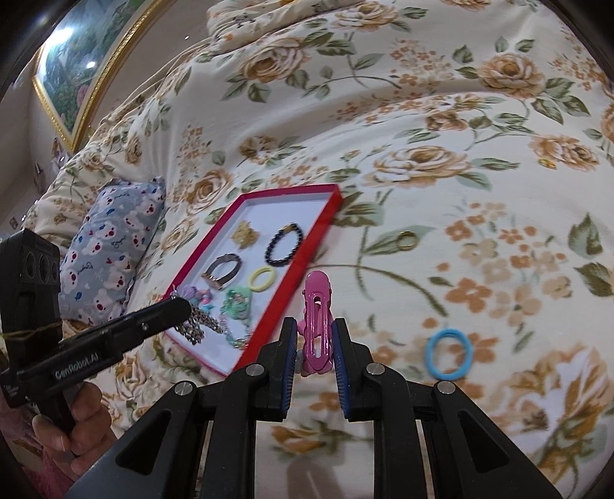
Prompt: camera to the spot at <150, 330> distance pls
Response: 12.5 cm

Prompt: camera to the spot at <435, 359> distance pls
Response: 14.2 cm

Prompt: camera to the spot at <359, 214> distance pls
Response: 29.7 cm

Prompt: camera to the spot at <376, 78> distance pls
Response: 39.4 cm

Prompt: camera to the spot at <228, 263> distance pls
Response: 35.1 cm

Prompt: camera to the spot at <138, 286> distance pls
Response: 54.7 cm

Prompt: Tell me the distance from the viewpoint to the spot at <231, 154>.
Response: 55.6 cm

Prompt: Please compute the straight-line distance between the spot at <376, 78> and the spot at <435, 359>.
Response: 54.6 cm

